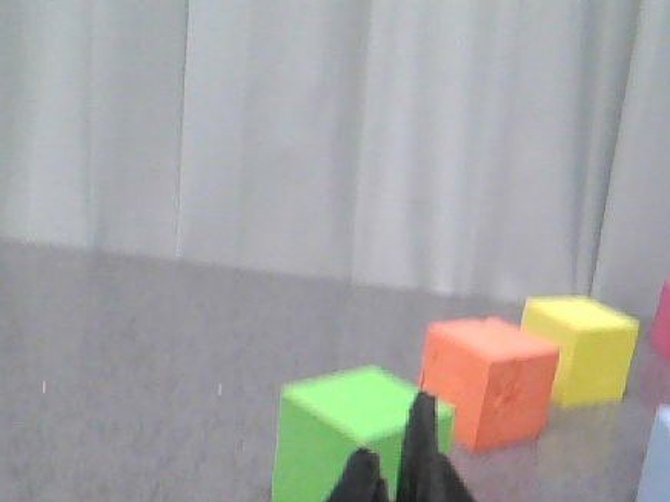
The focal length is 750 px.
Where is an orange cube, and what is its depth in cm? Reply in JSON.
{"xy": [486, 367], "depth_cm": 44.2}
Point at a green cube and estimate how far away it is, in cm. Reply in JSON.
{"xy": [341, 413], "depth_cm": 33.8}
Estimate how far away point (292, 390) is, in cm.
35.3
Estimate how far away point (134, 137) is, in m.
0.75
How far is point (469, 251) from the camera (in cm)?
79.6
